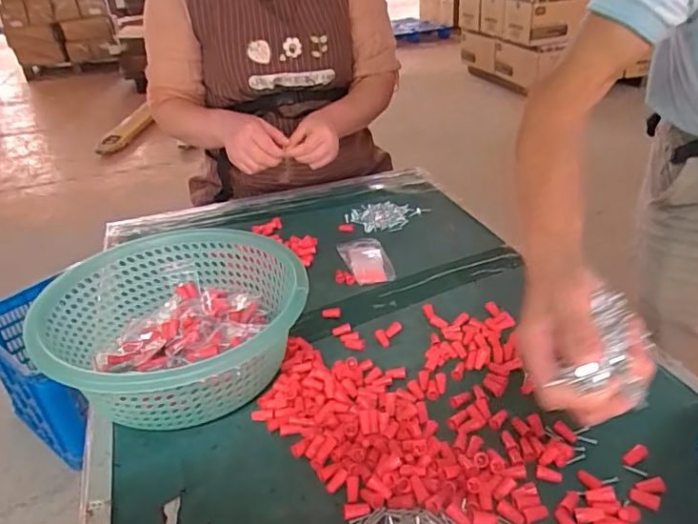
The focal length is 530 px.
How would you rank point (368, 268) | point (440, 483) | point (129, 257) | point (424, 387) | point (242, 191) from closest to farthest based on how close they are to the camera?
point (440, 483) → point (424, 387) → point (129, 257) → point (368, 268) → point (242, 191)

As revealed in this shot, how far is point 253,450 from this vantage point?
520mm

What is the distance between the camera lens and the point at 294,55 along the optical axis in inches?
40.92

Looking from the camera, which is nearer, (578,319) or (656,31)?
(578,319)

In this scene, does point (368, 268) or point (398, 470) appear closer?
point (398, 470)

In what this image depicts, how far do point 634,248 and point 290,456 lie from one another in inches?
26.97

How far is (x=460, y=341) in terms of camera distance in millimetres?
626

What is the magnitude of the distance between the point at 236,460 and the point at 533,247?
0.34 meters

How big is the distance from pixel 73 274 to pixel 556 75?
0.58 metres

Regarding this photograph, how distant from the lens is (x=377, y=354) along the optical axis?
62.7 cm

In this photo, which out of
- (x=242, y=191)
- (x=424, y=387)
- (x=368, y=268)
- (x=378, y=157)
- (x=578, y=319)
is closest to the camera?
(x=578, y=319)

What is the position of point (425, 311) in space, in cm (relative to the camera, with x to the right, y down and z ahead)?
(9.8, 6.3, 68.1)

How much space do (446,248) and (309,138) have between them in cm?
32.1

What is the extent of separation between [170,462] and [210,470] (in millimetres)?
43

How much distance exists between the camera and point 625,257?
35.41 inches

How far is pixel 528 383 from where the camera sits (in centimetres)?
56.0

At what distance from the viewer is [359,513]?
17.65 inches

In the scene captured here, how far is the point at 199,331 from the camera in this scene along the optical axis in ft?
2.10

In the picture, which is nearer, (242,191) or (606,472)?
(606,472)

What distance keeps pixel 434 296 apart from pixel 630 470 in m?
0.32

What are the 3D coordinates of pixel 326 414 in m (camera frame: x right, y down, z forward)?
(-0.022, 0.152, 0.531)

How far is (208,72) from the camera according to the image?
1060 millimetres

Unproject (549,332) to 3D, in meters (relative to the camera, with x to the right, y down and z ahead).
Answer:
(0.133, 0.046, 0.349)
